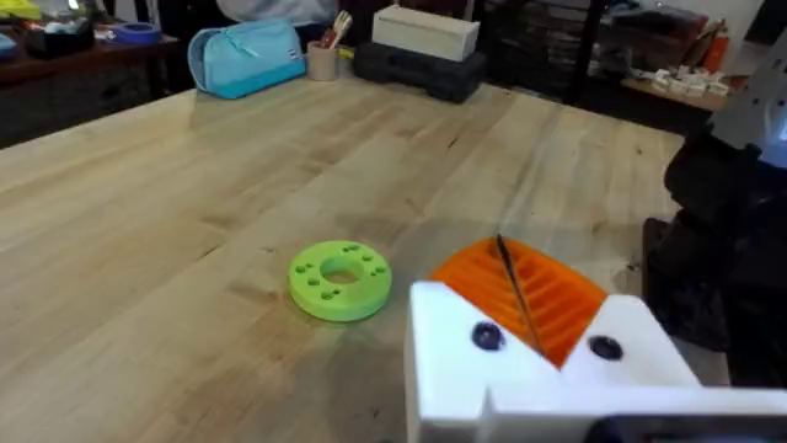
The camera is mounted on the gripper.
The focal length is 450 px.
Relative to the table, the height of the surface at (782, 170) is 16.4 centimetres.
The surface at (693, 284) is 2.7 centimetres above the table.
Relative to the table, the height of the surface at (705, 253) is 6.5 centimetres.
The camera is 29.0 centimetres above the table.
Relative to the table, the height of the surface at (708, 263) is 5.8 centimetres.
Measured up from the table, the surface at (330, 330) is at 0.0 centimetres.
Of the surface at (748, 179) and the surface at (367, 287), the surface at (748, 179) is higher.
